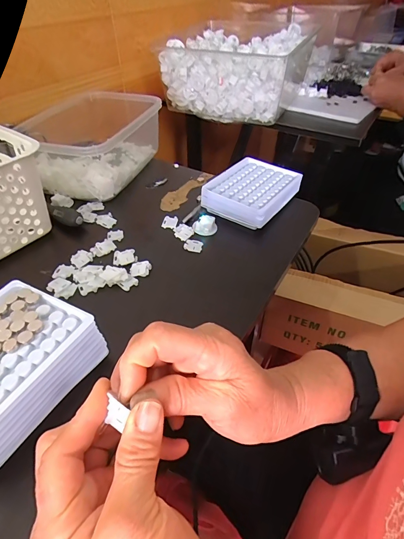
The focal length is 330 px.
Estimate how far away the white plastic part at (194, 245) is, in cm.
41.6
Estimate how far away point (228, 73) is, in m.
0.678
